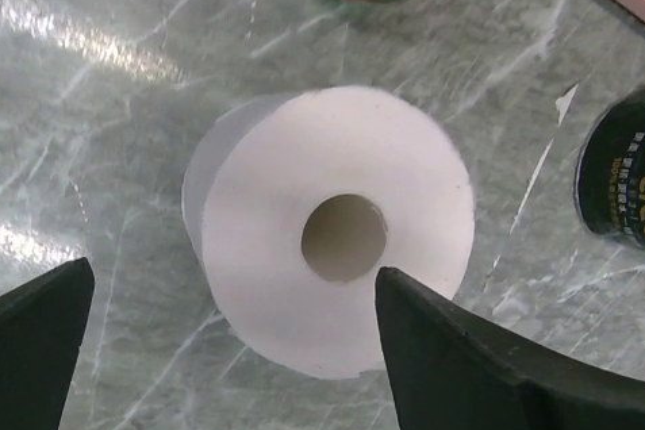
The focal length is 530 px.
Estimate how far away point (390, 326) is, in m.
0.133
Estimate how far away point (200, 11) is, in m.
0.272
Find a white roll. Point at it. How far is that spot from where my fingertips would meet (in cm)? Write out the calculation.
Where the fingertips would meet: at (231, 274), depth ≈ 14.9 cm
White roll: at (329, 230), depth ≈ 20.7 cm
Ahead = object depth − fingertip depth = 20.7 − 14.9 = 5.8 cm
Right of the fingertips ≈ 3.6 cm
Down from the fingertips ≈ -1.0 cm
Total distance = √(ahead² + right² + down²) = √(5.8² + 3.6² + (-1.0)²) = 6.9 cm
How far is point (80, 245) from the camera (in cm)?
28.4
